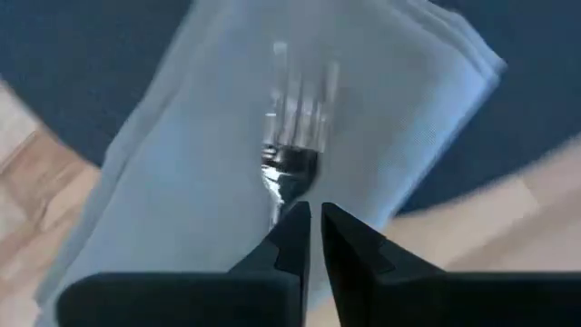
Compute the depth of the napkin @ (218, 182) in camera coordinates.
~148mm
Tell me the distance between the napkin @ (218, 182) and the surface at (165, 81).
~58mm
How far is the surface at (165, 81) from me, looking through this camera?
~148mm
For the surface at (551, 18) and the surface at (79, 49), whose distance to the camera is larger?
the surface at (79, 49)
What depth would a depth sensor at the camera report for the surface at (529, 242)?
~140mm
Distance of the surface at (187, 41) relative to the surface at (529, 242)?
~193mm
